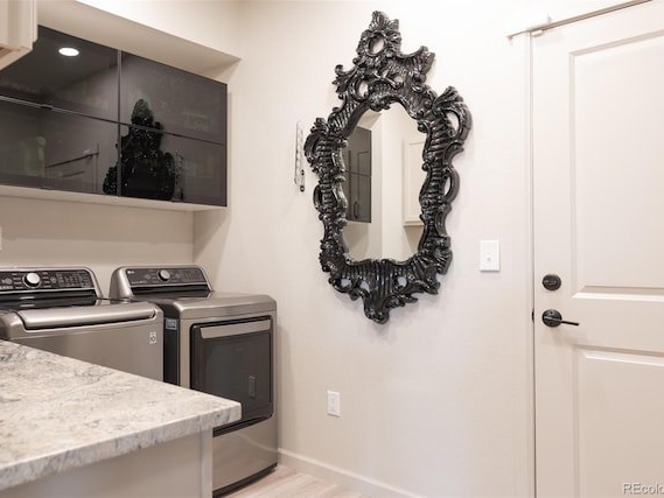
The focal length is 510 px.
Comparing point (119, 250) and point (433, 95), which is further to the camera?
point (119, 250)

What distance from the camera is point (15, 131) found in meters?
2.17

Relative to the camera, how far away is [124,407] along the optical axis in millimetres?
816

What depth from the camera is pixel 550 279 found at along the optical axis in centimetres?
194

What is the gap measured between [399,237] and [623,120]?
96 centimetres

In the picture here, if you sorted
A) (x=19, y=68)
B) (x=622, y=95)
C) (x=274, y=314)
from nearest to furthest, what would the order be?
(x=622, y=95) → (x=19, y=68) → (x=274, y=314)

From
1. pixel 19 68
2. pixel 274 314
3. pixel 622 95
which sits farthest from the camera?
pixel 274 314

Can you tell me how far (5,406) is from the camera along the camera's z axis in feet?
2.67

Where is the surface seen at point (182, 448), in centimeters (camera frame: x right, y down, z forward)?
(-24, 32, 83)

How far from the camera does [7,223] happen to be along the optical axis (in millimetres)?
2477

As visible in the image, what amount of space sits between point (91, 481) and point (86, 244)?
2.30 meters

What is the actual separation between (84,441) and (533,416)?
68.7 inches

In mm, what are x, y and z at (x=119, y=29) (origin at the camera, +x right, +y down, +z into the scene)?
(-1076, -1112, 2588)

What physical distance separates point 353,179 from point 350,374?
0.95 meters

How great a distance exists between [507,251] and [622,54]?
2.61ft

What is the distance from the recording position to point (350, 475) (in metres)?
2.48

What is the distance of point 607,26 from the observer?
1.85 metres

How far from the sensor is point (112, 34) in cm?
264

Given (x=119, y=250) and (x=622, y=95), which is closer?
(x=622, y=95)

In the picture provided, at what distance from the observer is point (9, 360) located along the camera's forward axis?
3.85 feet

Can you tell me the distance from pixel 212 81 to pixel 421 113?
1.35 m

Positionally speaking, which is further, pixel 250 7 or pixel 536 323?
pixel 250 7

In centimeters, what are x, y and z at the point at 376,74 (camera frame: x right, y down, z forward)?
(20, -81, 238)
